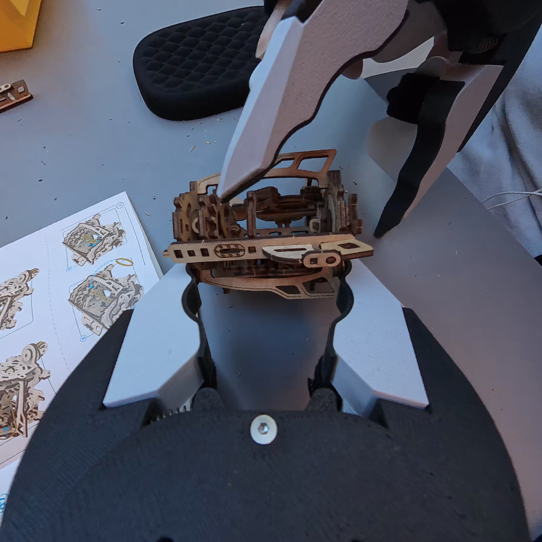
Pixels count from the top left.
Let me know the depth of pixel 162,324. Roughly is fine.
around 8 centimeters
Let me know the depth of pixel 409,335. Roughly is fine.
around 8 centimeters
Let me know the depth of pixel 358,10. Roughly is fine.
around 7 centimeters
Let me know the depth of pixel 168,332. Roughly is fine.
around 8 centimeters
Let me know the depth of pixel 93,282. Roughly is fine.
around 16 centimeters
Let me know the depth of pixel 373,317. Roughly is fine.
around 8 centimeters
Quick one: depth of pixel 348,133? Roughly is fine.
around 22 centimeters
